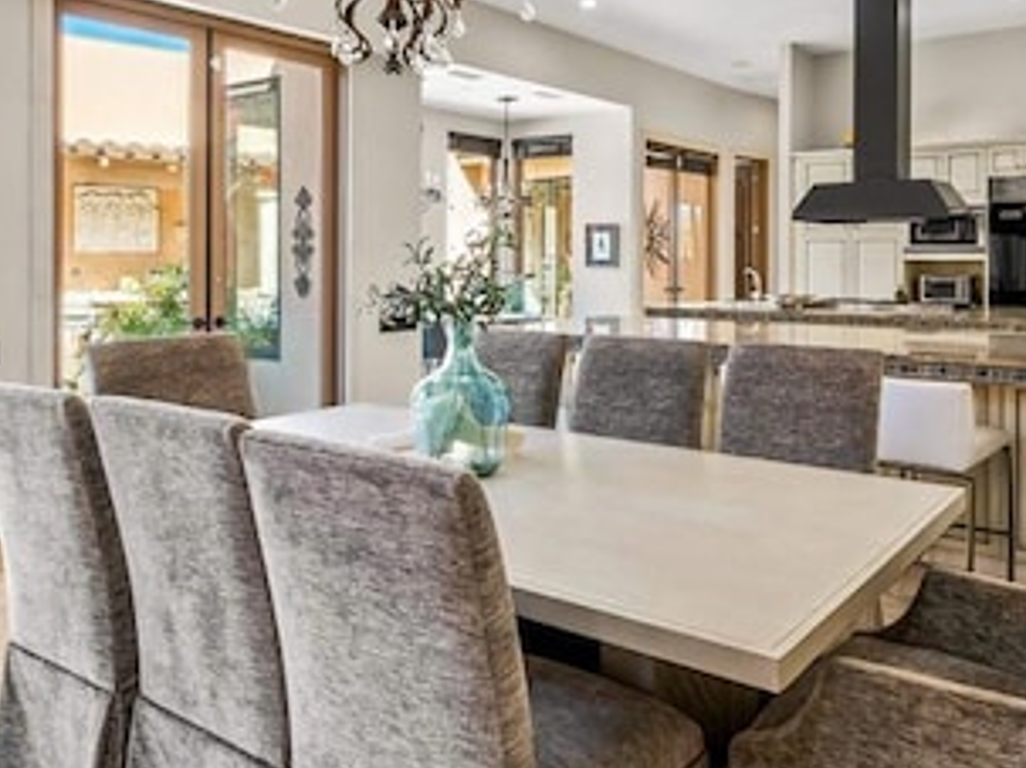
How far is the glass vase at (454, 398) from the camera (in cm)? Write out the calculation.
Opposite edges: (460, 321), (460, 465)
Actual span ≈ 35.4 cm
Apparent span = 465 - 321 = 144 px
Focal length ≈ 940 px
Distance = focal length · actual span / apparent span = 940 · 35.4 / 144 = 231.1 cm
